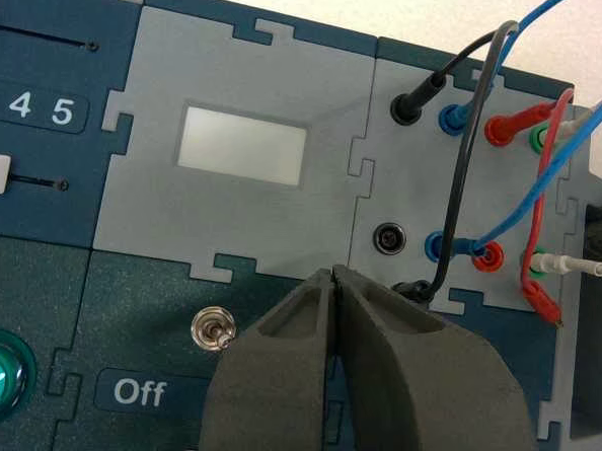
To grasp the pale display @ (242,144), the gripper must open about 2.4 cm.
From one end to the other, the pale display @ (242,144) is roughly 4.8 cm.
